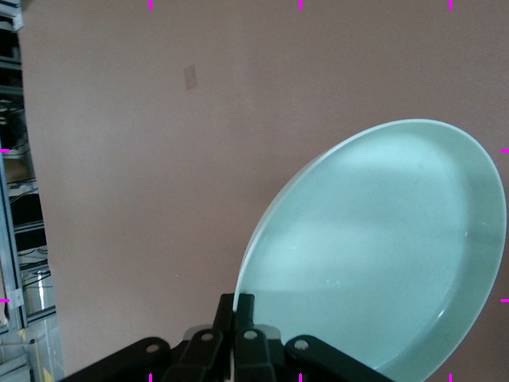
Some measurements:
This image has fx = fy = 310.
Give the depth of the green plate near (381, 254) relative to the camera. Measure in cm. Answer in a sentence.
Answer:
The z-distance from the camera to the green plate near (381, 254) is 17 centimetres.
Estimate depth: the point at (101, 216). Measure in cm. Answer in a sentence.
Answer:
The distance from the camera to the point at (101, 216) is 64 centimetres.
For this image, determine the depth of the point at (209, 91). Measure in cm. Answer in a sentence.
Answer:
By my estimate, the point at (209, 91) is 39 centimetres from the camera.
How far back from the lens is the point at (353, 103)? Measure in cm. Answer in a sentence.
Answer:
Measured from the camera, the point at (353, 103) is 28 centimetres away.
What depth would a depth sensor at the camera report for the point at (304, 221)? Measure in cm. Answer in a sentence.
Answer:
The camera is separated from the point at (304, 221) by 15 centimetres.
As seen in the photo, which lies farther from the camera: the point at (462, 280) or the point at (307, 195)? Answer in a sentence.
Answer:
Seen from the camera, of the point at (462, 280) and the point at (307, 195) the further one is the point at (462, 280).
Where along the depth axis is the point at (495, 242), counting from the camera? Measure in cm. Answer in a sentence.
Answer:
The z-distance from the camera to the point at (495, 242) is 18 centimetres.
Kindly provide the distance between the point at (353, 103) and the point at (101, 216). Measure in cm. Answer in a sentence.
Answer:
The direct distance between the point at (353, 103) and the point at (101, 216) works out to 57 centimetres.
